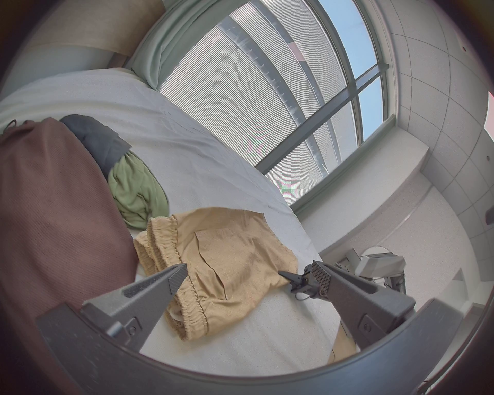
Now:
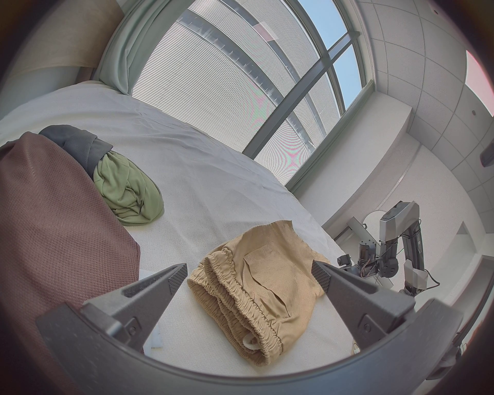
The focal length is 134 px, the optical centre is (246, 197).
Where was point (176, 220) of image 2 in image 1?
hidden
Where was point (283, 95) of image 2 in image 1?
[306, 116]
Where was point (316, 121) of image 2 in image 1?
[333, 147]
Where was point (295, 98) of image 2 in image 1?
[317, 122]
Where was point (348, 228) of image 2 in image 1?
[345, 259]
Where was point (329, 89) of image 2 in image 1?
[350, 118]
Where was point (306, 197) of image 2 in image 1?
[308, 221]
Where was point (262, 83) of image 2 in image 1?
[286, 100]
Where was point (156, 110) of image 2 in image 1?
[180, 111]
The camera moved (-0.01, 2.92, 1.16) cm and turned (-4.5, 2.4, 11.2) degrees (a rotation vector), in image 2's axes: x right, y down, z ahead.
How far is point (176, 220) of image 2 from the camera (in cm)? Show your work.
Match in image 1: hidden, so can't triangulate
Depth ≈ 21.9 cm
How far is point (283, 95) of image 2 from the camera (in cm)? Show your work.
Match in image 1: (306, 116)
Lens distortion: too large to triangulate
Depth ≈ 125.8 cm
